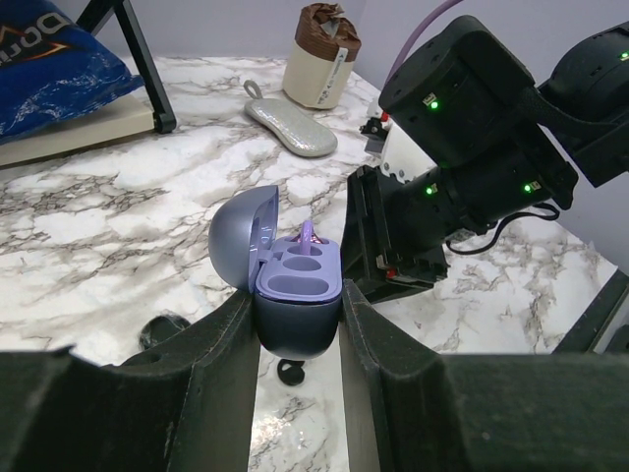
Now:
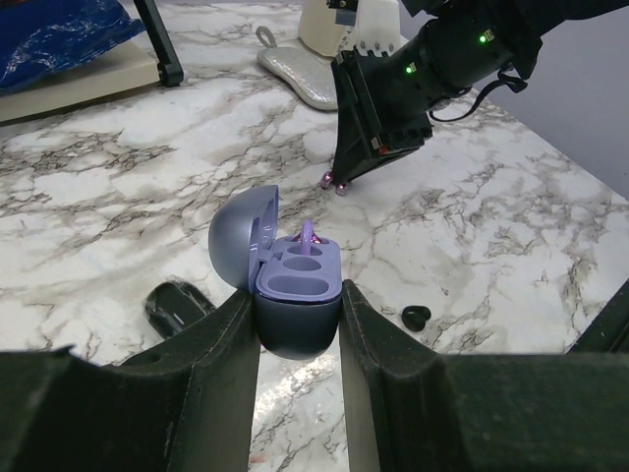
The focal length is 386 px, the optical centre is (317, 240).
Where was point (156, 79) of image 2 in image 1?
[151, 127]
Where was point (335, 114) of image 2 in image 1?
[316, 160]
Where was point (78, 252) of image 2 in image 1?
[75, 287]
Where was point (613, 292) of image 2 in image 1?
[571, 325]
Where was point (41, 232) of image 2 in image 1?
[40, 269]
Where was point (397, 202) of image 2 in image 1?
hidden
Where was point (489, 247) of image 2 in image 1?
[458, 283]
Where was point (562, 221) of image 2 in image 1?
[524, 260]
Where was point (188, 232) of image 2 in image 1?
[179, 269]
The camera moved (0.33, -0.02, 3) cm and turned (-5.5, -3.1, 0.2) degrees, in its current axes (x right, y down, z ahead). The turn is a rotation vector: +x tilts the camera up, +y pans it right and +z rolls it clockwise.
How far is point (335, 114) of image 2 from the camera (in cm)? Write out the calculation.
Match in image 1: (316, 160)
Lens distortion: small
With the camera's turn undone = (316, 160) rotated by (5.5, 3.1, -0.2) degrees = (337, 120)
Disparity in y = 120 - 114 = 6 px, too small to triangulate
Depth ~ 51.2 cm
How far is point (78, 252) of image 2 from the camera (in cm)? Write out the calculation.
Match in image 1: (75, 287)
Lens distortion: small
With the camera's turn undone = (75, 287) rotated by (5.5, 3.1, -0.2) degrees = (105, 250)
Disparity in x = 105 - 78 = 27 px
Pixels from centre = 105 - 317 = -212 px
Depth = (focal length * move right - pixels from centre * move ahead) / disparity = (386 * 0.33 - (-212) * 3) / 27 = (127.38 - (-636)) / 27 = 763.38 / 27 = 28.3 cm
